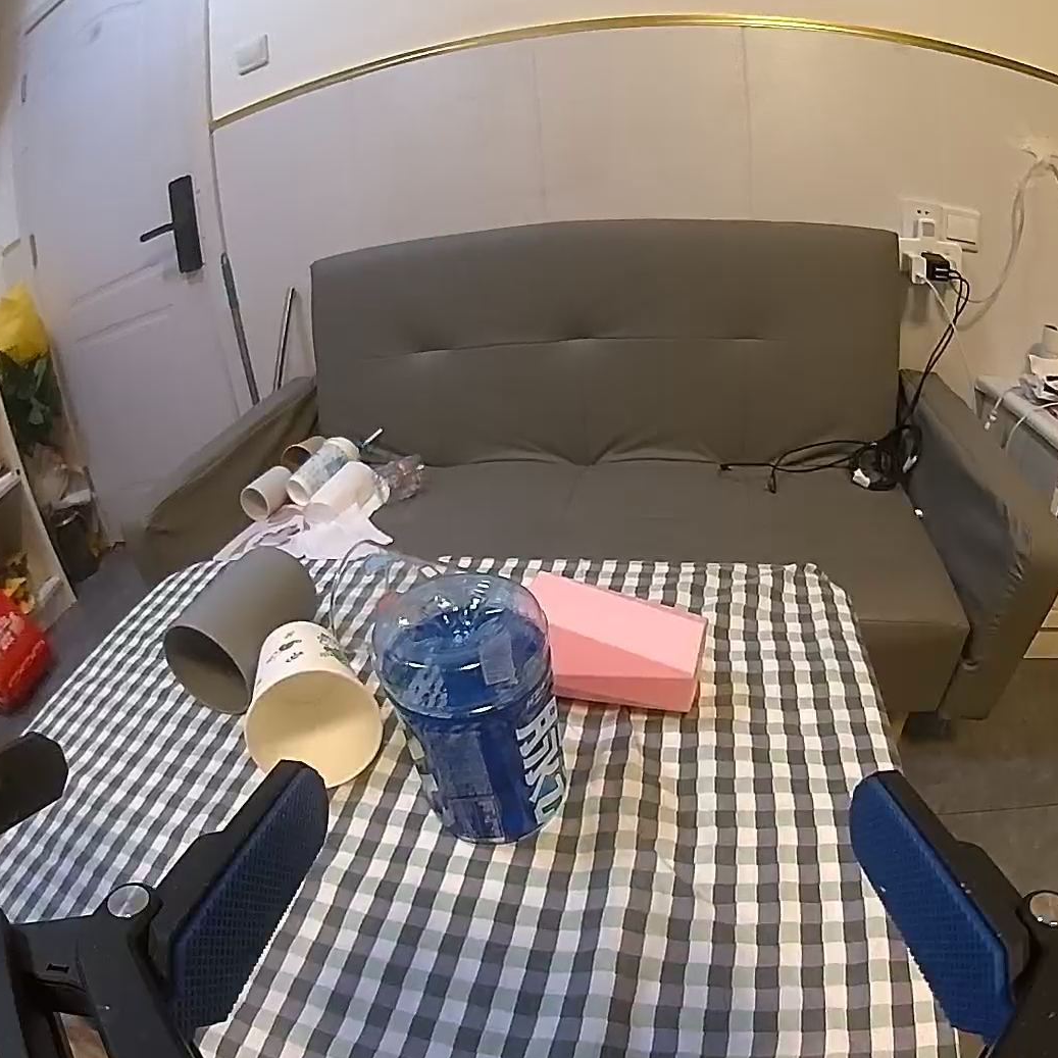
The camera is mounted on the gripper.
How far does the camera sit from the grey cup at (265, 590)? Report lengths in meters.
0.363 m.
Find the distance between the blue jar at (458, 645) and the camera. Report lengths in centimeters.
23.4 cm.
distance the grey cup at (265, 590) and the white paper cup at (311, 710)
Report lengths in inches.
4.4 in.
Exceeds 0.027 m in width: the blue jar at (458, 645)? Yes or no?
Yes.
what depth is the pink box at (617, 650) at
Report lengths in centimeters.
31.5 cm.
